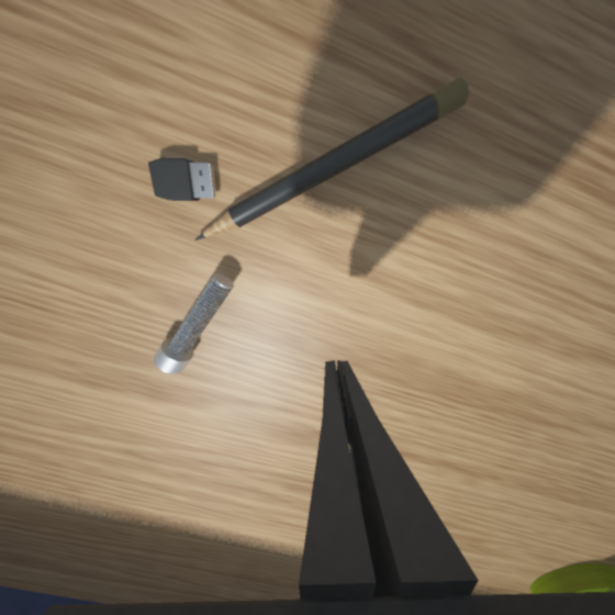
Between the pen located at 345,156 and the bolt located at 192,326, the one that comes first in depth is the pen.
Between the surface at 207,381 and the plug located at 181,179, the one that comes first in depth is the plug located at 181,179.
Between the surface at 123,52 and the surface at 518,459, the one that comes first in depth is the surface at 123,52.
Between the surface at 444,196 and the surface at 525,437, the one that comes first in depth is the surface at 444,196.
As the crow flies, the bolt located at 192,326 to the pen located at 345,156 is 0.111m.
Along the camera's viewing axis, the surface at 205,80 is 0.103m out.
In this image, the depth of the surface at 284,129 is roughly 0.109m.
